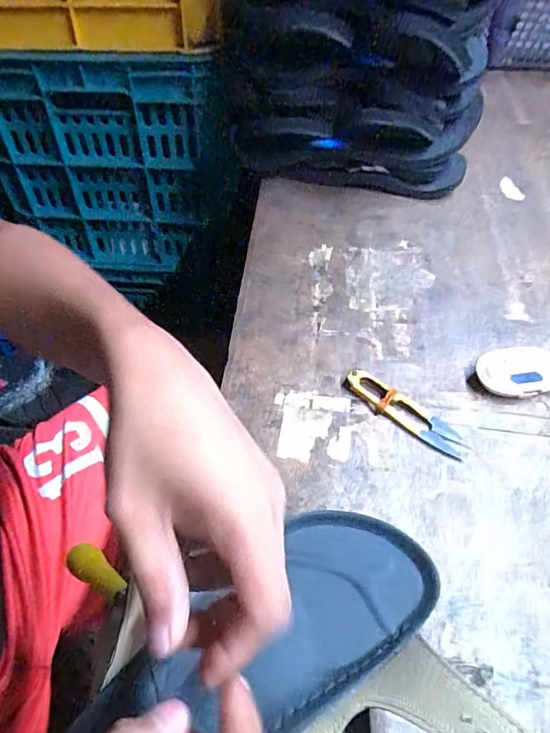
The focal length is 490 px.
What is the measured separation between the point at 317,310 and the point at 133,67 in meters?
0.346

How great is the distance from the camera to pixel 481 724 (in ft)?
0.691

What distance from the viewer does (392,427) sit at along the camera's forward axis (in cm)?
38.6

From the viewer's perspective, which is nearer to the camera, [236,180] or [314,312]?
[314,312]

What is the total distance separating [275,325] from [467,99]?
28.4 cm

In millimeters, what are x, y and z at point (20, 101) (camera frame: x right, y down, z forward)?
(-308, -315, 567)

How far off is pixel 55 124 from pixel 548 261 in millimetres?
572

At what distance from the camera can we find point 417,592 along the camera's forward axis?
0.983ft

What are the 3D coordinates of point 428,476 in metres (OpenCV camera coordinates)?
(0.107, 0.081, 0.362)

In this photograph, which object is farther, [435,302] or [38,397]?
[38,397]

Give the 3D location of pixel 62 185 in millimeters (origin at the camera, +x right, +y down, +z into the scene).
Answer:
(-302, -251, 664)

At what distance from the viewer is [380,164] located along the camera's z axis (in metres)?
0.527

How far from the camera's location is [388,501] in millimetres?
349

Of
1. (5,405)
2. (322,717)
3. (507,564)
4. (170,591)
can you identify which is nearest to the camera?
(170,591)

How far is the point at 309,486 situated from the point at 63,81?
528 millimetres

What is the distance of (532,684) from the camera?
287 millimetres

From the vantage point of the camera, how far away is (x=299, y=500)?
343 mm

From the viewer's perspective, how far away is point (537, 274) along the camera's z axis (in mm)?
492

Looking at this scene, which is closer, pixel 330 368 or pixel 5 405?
pixel 330 368

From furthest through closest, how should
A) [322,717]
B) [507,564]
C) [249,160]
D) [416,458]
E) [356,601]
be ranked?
1. [249,160]
2. [416,458]
3. [507,564]
4. [356,601]
5. [322,717]

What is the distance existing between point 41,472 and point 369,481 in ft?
1.059

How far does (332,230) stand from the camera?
1.708 ft

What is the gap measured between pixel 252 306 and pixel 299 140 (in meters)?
0.192
